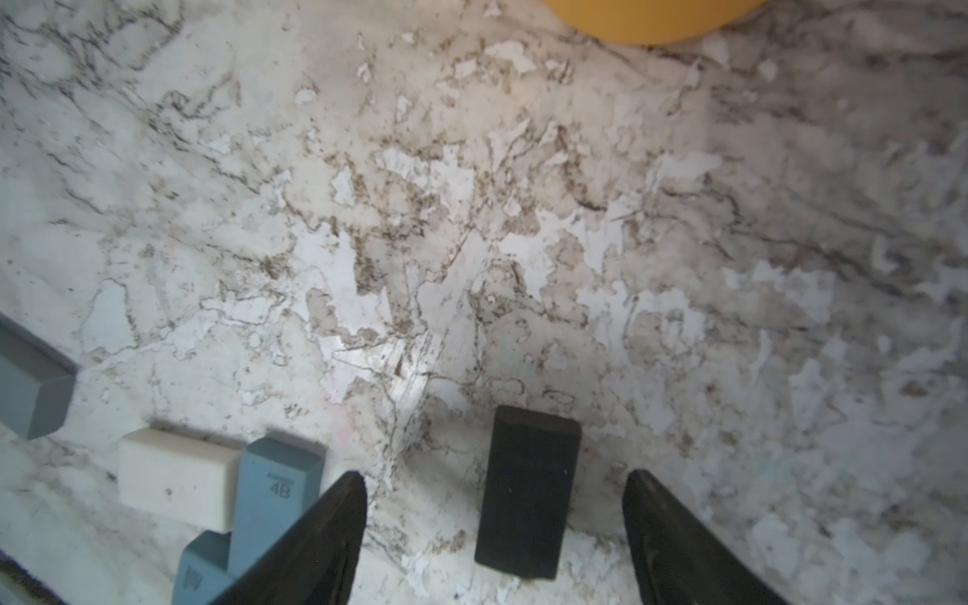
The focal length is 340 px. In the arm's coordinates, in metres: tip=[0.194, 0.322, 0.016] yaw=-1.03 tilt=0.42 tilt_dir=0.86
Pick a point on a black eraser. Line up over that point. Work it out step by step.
Black eraser: pixel (528, 484)
Spot straight below the gripper: (489, 486)
Offset right in the picture: about 0.011 m
Offset up in the picture: about 0.001 m
Picture right, in the arm's axes = (cos(yaw), sin(yaw)) = (cos(-1.03), sin(-1.03)) = (0.515, -0.857)
Picture up, in the arm's axes = (-sin(yaw), cos(yaw)) = (0.857, 0.515)
Move = offset right * picture right + offset up * picture up = 0.011 * (0.515, -0.857) + 0.001 * (0.857, 0.515) = (0.007, -0.009) m
New position = tip + move = (0.194, 0.322) + (0.007, -0.009) = (0.201, 0.313) m
Distance to move = sqrt(0.007^2 + (-0.009)^2) = 0.011 m
Lined up already (within 0.02 m)? 0.011 < 0.02, so yes
